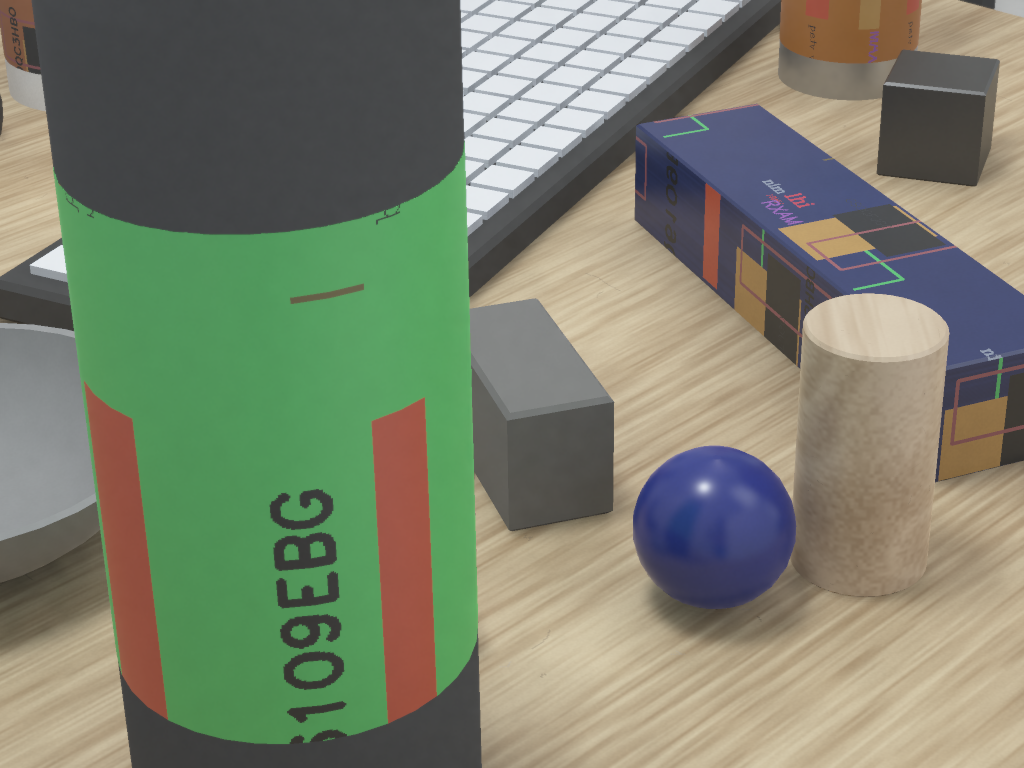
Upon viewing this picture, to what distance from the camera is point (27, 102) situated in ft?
2.683

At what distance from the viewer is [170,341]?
1.225ft

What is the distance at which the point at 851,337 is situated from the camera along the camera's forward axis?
499 millimetres

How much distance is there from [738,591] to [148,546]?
16.1cm

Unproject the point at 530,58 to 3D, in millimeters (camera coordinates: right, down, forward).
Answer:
(7, -125, 810)

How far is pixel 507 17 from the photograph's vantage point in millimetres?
851

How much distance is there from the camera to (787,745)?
1.555 ft

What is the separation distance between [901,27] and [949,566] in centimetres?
32.6

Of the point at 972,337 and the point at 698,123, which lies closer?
the point at 972,337

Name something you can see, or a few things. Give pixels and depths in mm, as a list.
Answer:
- cylinder (867, 442): 501 mm
- ball (714, 527): 496 mm

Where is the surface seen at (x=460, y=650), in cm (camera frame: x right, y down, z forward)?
(-1.1, 5.4, 43.1)

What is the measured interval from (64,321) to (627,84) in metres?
0.244

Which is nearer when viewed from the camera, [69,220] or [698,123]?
[69,220]

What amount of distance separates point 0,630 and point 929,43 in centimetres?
49.9

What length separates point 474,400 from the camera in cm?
56.3

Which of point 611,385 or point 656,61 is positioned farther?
point 656,61

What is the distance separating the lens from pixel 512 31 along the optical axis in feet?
2.741

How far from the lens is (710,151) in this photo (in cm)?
67.9
